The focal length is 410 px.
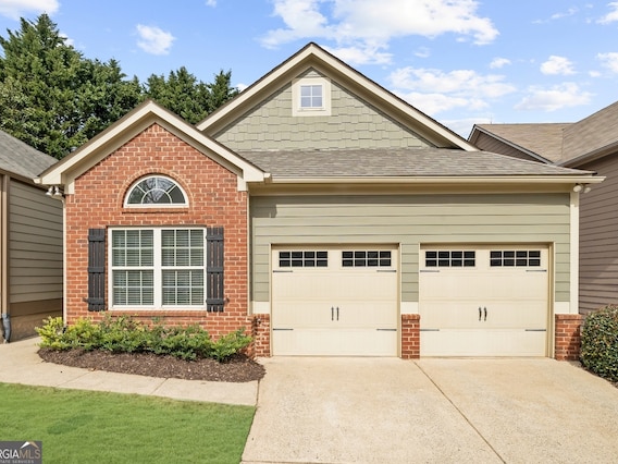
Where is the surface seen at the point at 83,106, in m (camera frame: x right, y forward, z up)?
(-14.52, 26.68, 8.10)

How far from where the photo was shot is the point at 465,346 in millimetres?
8329

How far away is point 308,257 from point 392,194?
7.14ft

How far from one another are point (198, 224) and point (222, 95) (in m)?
27.6

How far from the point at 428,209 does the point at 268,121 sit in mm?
4907

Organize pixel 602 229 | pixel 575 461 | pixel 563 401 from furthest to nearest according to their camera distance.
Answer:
pixel 602 229
pixel 563 401
pixel 575 461

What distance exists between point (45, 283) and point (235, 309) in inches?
259

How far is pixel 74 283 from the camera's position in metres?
8.06

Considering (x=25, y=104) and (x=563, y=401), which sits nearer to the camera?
(x=563, y=401)

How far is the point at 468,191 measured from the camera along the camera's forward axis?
327 inches

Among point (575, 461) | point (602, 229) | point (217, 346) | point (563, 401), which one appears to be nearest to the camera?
point (575, 461)

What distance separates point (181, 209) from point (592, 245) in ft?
35.3

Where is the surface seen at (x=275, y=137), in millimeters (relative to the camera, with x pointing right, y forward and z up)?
(-864, 10718, 2472)

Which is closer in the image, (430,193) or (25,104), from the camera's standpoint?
(430,193)

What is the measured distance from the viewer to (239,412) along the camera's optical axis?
5.30 meters

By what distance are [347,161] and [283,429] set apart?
19.8 ft

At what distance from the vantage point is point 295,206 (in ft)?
27.6

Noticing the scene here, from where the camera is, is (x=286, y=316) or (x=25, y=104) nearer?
(x=286, y=316)

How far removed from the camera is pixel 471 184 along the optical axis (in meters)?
8.18

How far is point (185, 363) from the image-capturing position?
7122 mm

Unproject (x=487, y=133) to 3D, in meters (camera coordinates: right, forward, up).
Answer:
(7.36, 16.50, 4.05)

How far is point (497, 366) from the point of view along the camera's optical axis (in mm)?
7704

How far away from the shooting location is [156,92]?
105 feet
